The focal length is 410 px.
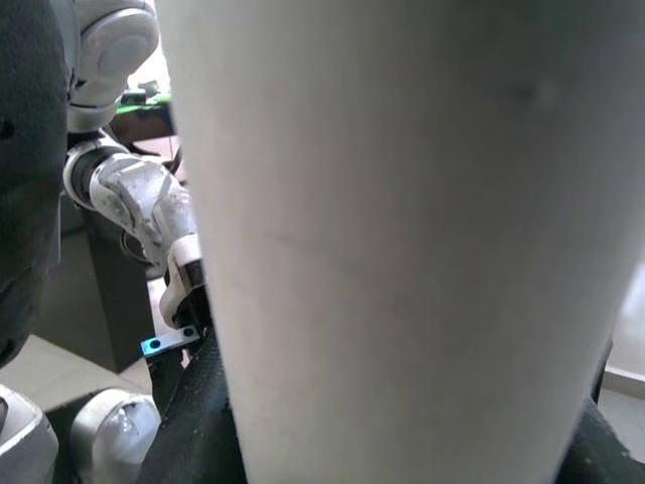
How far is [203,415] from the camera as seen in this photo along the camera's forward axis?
0.225 feet

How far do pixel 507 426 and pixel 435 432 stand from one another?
10 millimetres

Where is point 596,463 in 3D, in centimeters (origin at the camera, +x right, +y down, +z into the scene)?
(4.2, 3.5, 6.3)

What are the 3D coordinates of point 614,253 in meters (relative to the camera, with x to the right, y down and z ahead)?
(0.036, 0.002, 0.051)

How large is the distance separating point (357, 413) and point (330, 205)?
3.0 cm

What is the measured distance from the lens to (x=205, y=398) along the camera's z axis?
7.1 cm

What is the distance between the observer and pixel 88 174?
0.371 meters

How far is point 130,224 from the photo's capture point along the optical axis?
353mm

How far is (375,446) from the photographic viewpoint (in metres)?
0.059

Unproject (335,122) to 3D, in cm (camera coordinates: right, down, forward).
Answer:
(0.1, -1.3, 4.5)

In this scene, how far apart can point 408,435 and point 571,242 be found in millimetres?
34

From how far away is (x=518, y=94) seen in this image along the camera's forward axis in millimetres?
41

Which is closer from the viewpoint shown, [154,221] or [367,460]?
[367,460]

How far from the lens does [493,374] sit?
53 mm

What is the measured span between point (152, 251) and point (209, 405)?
293 millimetres

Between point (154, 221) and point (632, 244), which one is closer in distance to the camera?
point (632, 244)

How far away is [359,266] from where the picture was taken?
0.050 meters

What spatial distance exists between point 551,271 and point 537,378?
16 mm

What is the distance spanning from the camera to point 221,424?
6.8 cm

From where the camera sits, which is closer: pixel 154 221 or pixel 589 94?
pixel 589 94

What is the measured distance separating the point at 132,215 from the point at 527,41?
35.4 centimetres
